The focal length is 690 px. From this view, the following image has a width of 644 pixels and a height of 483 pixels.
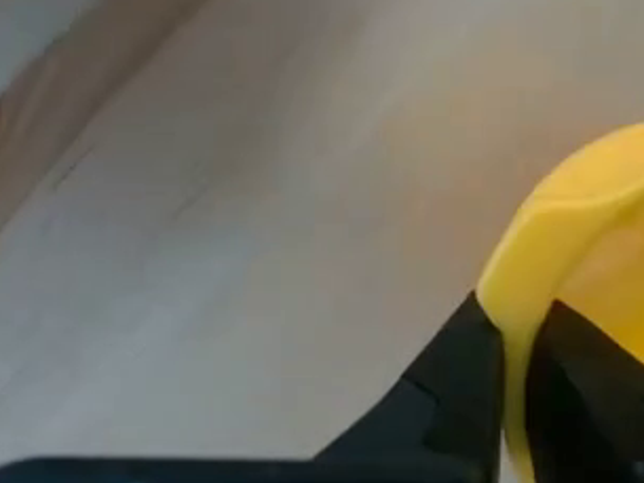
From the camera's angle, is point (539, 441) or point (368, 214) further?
point (368, 214)

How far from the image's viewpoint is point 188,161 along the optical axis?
118mm

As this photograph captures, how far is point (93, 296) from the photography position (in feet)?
0.406

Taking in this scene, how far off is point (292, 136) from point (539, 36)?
0.050 m

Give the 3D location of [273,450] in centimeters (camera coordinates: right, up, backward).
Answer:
(-0.9, -4.2, -14.4)

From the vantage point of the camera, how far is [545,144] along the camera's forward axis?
0.429 feet

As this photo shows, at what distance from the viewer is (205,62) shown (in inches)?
4.43

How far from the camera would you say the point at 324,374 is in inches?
5.50

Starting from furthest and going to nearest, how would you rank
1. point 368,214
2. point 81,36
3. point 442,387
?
1. point 368,214
2. point 81,36
3. point 442,387

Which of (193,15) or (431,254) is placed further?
(431,254)

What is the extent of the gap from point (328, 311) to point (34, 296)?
0.161 ft

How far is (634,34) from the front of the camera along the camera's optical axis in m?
0.126

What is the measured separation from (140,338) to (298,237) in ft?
0.106

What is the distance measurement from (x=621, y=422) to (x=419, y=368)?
2.4cm

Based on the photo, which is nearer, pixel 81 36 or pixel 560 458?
pixel 560 458

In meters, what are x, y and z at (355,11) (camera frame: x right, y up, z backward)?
(0.006, 0.039, -0.114)

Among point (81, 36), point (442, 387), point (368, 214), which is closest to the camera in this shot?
point (442, 387)

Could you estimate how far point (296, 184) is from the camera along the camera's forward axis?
0.123m

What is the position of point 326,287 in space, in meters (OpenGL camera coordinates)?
(0.001, -0.009, -0.132)

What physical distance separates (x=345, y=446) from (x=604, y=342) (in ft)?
0.127

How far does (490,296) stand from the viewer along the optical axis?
0.093m

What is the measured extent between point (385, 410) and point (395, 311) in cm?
7.0

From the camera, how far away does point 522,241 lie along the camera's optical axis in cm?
8.9
